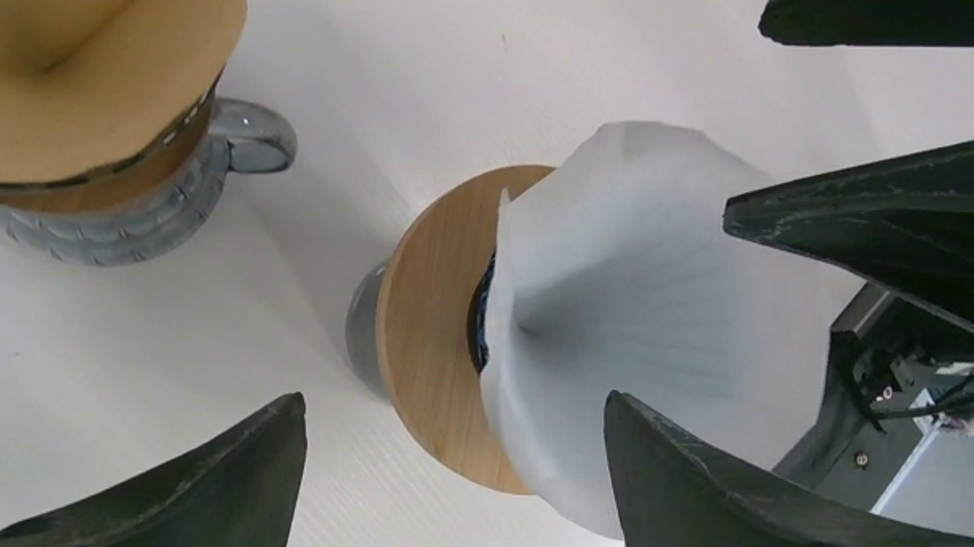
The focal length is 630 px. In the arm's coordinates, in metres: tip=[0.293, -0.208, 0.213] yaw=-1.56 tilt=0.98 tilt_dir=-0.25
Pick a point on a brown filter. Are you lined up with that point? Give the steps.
Brown filter: pixel (80, 42)
Where the gripper would land if it went straight down: (383, 393)
Gap right in the image ≈ -0.095 m
Gap up in the image ≈ 0.114 m
Image right, in the arm's axes = (cos(yaw), sin(yaw)) = (cos(-1.56), sin(-1.56)) = (0.011, -1.000)
Image up, in the arm's axes = (-sin(yaw), cos(yaw)) = (1.000, 0.011)
Move = gap right × image right + gap up × image up = -0.095 × (0.011, -1.000) + 0.114 × (1.000, 0.011) = (0.113, 0.096) m
Target = tip + move = (0.293, -0.208) + (0.113, 0.096) = (0.406, -0.112) m
Length of the move = √(0.113² + 0.096²) = 0.148 m
Lined up (within 0.02 m)? 0.148 ≥ 0.02, so no
